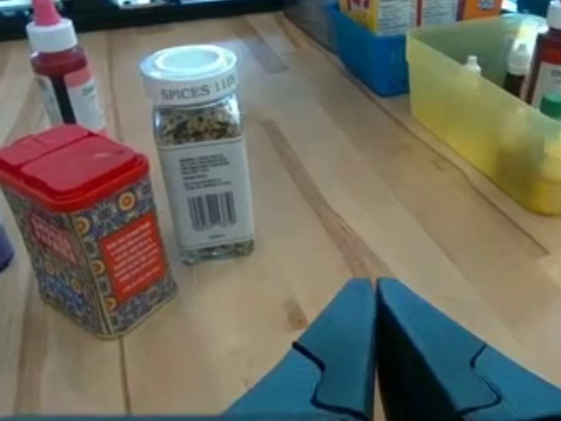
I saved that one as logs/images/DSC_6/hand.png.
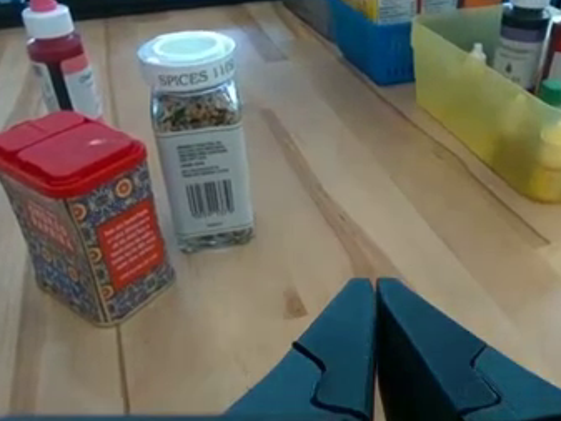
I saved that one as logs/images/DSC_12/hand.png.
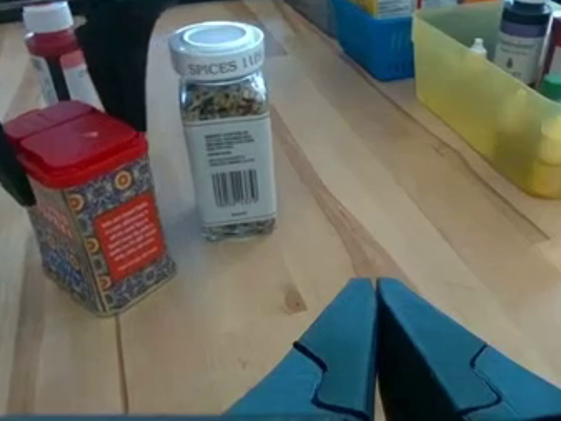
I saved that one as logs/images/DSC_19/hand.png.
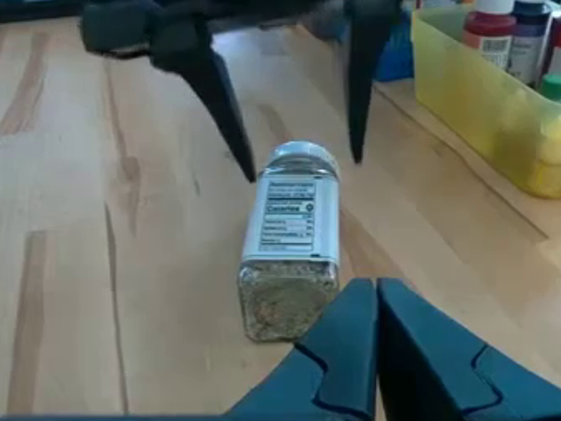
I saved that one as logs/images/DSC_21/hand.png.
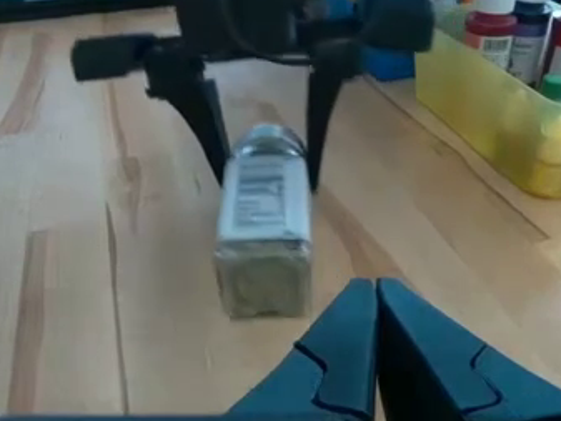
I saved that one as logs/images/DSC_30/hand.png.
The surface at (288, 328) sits 0.252 metres from the camera.
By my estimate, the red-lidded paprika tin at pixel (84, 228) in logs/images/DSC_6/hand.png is 0.229 metres from the camera.
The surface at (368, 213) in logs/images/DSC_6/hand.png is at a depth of 0.335 metres.
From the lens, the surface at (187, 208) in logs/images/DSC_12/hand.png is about 0.287 metres away.
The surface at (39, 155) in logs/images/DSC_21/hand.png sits 0.393 metres from the camera.
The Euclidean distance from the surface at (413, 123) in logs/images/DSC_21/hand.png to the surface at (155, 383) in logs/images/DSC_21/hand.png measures 0.268 metres.
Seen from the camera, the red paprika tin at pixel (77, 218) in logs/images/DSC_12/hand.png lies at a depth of 0.228 metres.
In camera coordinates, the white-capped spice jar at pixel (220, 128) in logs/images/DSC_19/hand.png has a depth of 0.264 metres.
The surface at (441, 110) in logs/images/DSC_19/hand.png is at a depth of 0.397 metres.
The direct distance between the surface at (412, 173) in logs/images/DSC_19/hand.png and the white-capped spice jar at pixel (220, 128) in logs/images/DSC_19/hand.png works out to 0.144 metres.
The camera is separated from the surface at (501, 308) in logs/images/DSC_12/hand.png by 0.256 metres.
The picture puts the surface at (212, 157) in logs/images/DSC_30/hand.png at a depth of 0.308 metres.
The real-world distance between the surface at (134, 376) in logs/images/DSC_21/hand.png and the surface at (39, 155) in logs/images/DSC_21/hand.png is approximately 0.217 metres.
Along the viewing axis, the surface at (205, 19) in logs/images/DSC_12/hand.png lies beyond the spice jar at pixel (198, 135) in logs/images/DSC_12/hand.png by 0.377 metres.
